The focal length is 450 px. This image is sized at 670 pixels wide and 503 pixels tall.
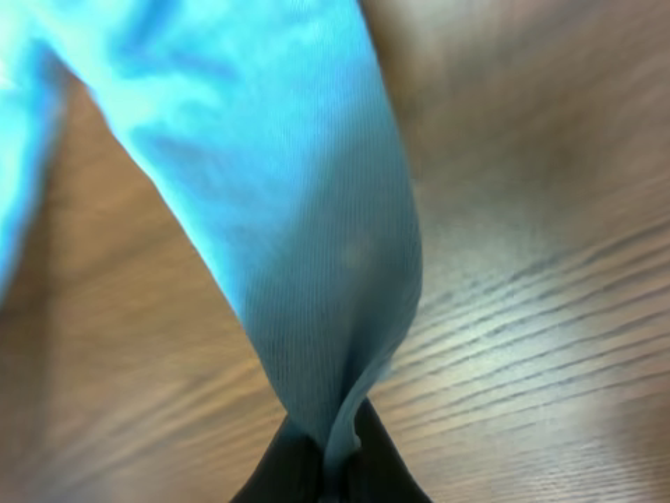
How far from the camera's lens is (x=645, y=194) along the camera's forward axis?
169mm

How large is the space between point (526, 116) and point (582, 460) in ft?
0.574

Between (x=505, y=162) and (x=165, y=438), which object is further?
(x=165, y=438)

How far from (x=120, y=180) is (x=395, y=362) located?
0.165 meters

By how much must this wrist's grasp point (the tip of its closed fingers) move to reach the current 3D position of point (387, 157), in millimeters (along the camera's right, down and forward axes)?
(22, -73, 91)

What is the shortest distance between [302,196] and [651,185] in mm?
135

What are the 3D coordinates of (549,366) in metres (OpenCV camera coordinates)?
(0.099, 0.053, 0.210)

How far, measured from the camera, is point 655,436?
21.2cm

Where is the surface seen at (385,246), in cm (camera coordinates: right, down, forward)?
(2.2, -0.2, 20.0)

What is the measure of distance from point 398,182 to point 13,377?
0.308 metres

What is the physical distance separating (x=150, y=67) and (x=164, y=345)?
0.154 m

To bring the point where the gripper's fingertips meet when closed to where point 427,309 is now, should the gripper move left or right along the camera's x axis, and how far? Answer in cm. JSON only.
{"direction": "right", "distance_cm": 4.4}

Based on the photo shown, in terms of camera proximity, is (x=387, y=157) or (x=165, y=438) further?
(x=165, y=438)

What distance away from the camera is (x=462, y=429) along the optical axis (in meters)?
0.238

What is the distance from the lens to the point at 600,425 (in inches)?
8.53

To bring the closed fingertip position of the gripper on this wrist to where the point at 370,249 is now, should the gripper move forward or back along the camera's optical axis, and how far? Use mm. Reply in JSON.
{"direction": "forward", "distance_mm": 106}

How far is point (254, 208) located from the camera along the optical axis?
206mm

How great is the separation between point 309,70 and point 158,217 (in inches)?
4.22

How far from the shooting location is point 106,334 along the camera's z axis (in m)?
0.273

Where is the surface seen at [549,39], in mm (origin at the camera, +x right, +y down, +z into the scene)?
(74, -73, 155)

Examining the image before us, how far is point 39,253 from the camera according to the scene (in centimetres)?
25.9

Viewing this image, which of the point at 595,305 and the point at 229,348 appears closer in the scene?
the point at 595,305

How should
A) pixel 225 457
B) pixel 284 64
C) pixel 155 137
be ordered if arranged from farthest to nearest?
pixel 225 457
pixel 155 137
pixel 284 64

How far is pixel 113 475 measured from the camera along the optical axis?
339mm

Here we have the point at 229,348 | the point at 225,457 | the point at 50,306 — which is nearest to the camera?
the point at 229,348

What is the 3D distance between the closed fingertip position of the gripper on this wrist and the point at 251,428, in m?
0.203

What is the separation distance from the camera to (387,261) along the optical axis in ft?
0.662
